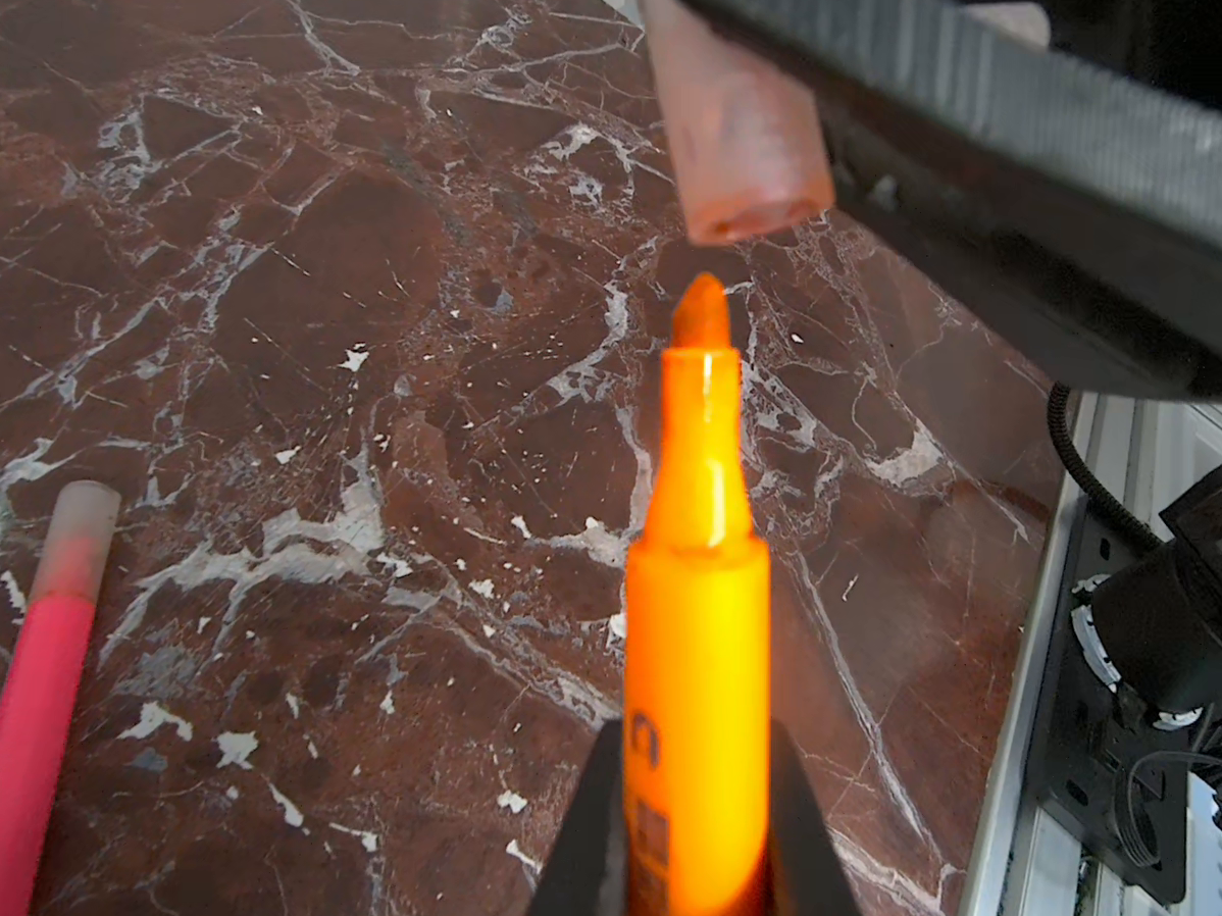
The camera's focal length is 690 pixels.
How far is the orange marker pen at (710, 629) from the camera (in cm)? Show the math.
Real size ≈ 1.4 cm
Endpoints: (628, 629), (769, 629)
Size in the image = 769 − 628 = 141 px
Distance = focal length × real size ÷ size in the image = 690 × 1.4 ÷ 141 = 6.9 cm
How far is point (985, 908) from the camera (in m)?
0.25
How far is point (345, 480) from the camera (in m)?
0.26
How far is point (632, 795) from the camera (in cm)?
6.8
